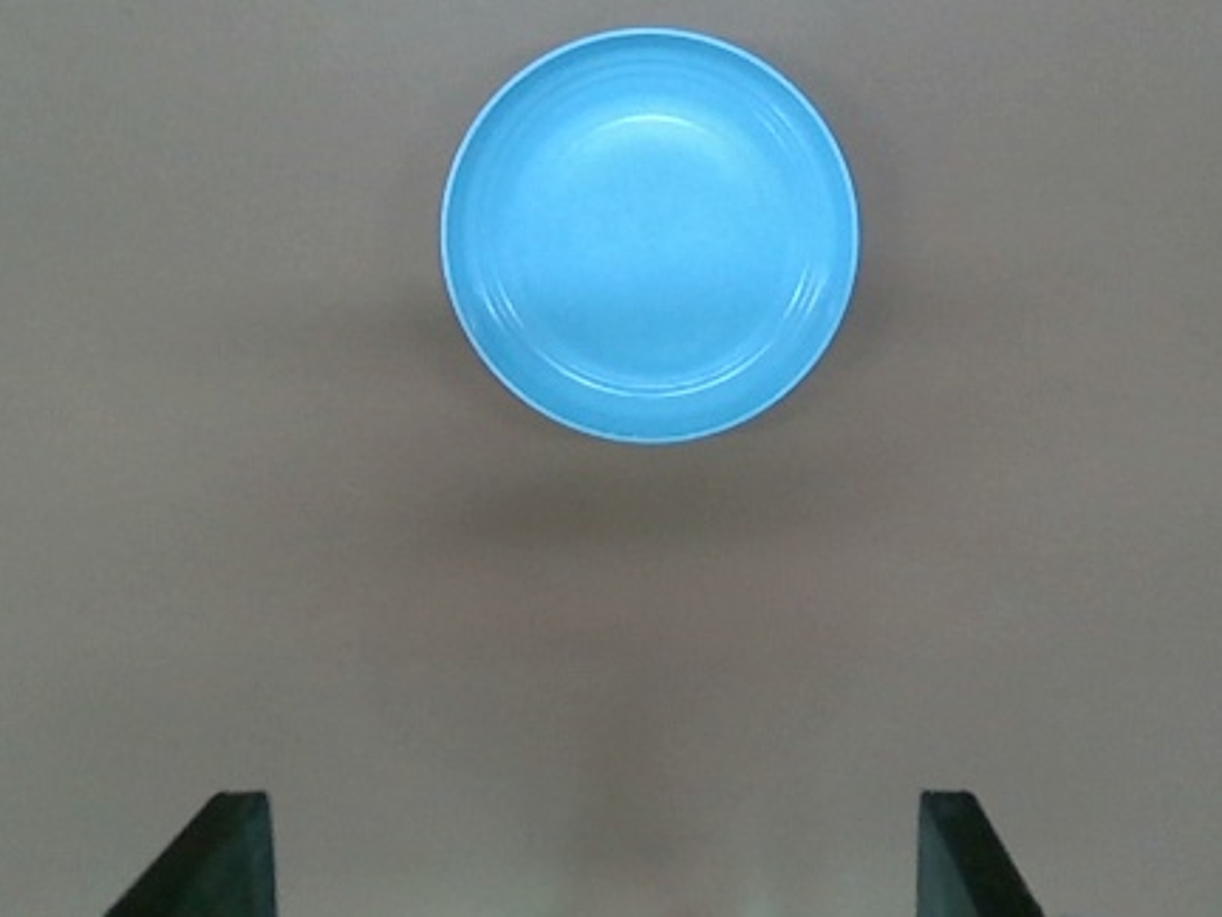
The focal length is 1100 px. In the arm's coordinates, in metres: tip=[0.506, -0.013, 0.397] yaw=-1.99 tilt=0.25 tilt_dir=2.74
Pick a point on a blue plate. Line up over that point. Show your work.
Blue plate: pixel (652, 236)
Where the gripper would land: (640, 260)
Error right in the image ≈ 0.006 m
Error up in the image ≈ 0.011 m
Image right, in the arm's axes = (cos(yaw), sin(yaw)) = (cos(-1.99), sin(-1.99)) = (-0.407, -0.913)
Image up, in the arm's axes = (-sin(yaw), cos(yaw)) = (0.913, -0.407)
Move = error right × image right + error up × image up = 0.006 × (-0.407, -0.913) + 0.011 × (0.913, -0.407) = (0.008, -0.010) m
Goal = tip + move = (0.506, -0.013) + (0.008, -0.010) = (0.514, -0.023) m
Distance to move = √(0.008² + (-0.010)²) = 0.013 m
Lined up before the move (within 0.02 m)? 0.013 < 0.02, so yes
